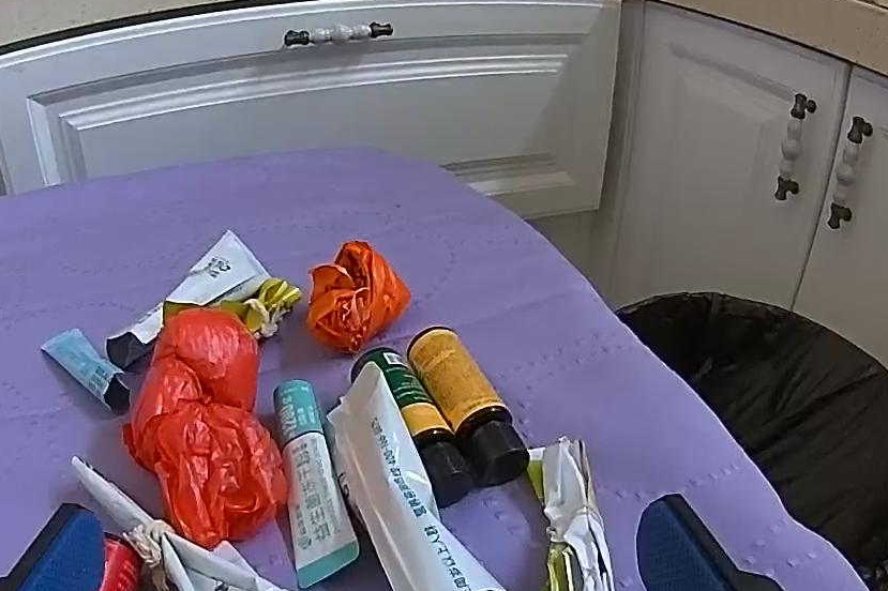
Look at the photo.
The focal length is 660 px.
**A point further along the ray from the large white tube at (408, 514) past the crumpled paper twist lies on which side of the crumpled paper twist, right or left?**
Left.

**Would turning the camera to the left make the crumpled paper twist drift toward the edge of the frame?**
No.

**Suppose the red bag at (205, 428) gets bumped rightward in the photo. Does that move it toward the centre?**
Yes.

**Would the NumPy slice img[:, img.shape[1] // 2:] include the part of the red bag at (205, 428)?**
No.

